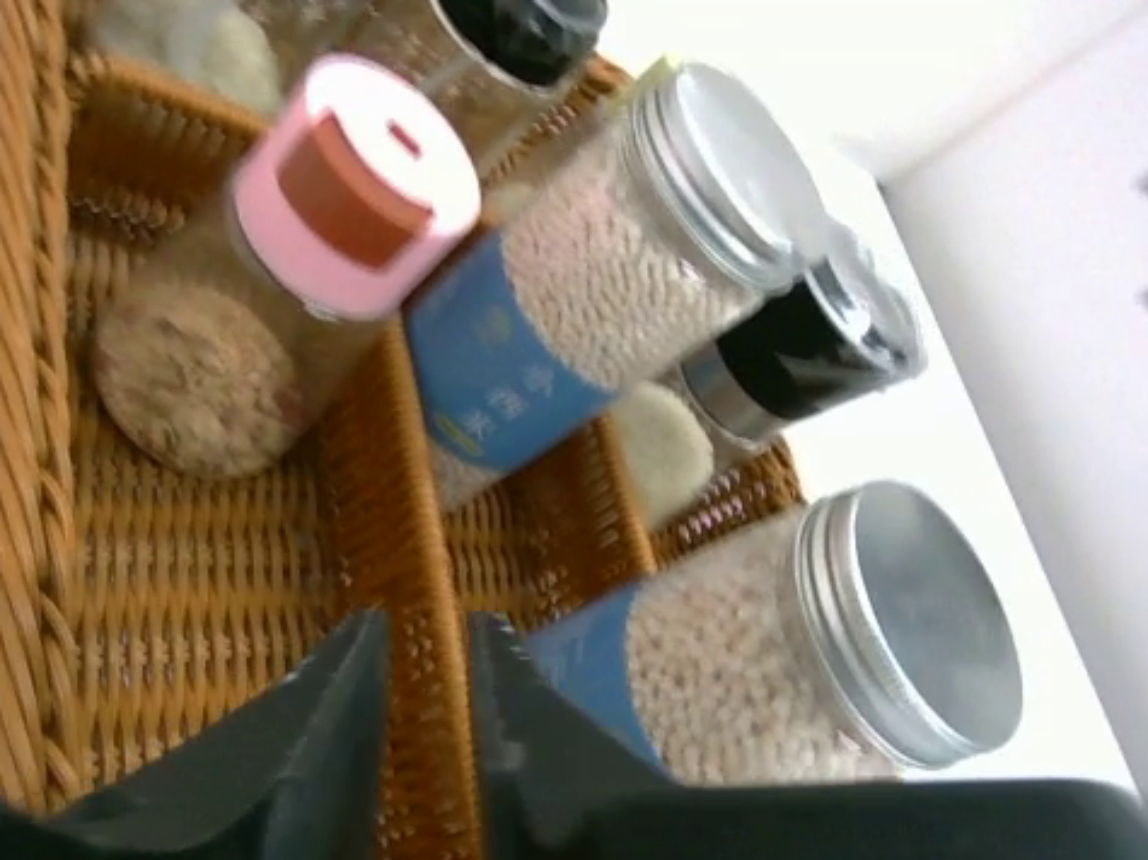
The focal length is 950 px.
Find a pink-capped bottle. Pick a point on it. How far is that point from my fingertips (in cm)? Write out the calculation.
Where the fingertips would meet: at (423, 632), depth ≈ 14.9 cm
Pink-capped bottle: at (233, 339), depth ≈ 23.0 cm
Ahead = object depth − fingertip depth = 23.0 − 14.9 = 8.1 cm
Right of the fingertips ≈ -4.9 cm
Down from the fingertips ≈ -6.3 cm
Distance = √(ahead² + right² + down²) = √(8.1² + (-4.9)² + (-6.3)²) = 11.4 cm
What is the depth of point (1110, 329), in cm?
72.0
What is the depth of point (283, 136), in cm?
20.0
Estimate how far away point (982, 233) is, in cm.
80.1
